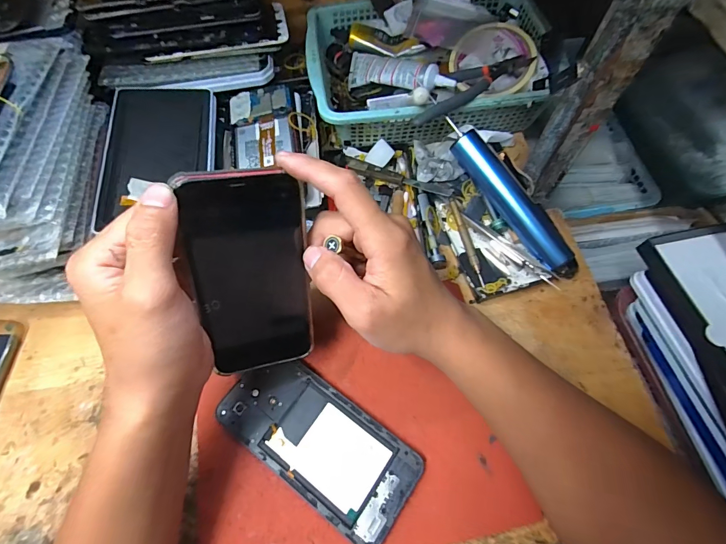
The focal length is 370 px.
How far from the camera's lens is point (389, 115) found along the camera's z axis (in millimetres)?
363

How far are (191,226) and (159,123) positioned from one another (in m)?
0.240

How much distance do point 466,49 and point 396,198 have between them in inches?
7.97

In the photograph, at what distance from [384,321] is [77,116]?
13.24 inches

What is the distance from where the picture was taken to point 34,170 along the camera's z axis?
0.289m

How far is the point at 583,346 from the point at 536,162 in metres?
0.180

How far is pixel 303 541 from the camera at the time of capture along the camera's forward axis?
278 millimetres

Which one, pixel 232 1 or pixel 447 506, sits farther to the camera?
pixel 232 1

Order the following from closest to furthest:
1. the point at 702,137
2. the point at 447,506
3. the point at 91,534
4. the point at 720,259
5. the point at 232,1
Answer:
1. the point at 91,534
2. the point at 447,506
3. the point at 720,259
4. the point at 232,1
5. the point at 702,137

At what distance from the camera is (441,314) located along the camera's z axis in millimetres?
242

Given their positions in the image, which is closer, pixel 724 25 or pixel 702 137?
pixel 724 25

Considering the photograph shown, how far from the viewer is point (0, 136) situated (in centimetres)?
27.2

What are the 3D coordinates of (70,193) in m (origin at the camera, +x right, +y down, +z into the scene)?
(-0.246, -0.066, 0.312)

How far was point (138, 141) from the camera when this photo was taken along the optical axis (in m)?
0.375

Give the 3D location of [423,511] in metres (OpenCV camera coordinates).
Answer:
(0.046, 0.181, 0.283)

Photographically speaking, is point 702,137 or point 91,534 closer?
point 91,534

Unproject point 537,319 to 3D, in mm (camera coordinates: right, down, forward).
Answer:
(164, 44, 348)

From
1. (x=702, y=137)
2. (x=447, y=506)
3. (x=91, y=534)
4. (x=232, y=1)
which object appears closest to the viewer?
(x=91, y=534)

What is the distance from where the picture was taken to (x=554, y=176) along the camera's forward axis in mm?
369

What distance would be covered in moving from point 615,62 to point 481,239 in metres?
0.178

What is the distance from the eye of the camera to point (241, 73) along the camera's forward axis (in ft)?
1.340

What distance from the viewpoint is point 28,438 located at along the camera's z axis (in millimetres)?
319

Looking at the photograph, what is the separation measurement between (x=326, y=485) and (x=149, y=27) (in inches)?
18.87
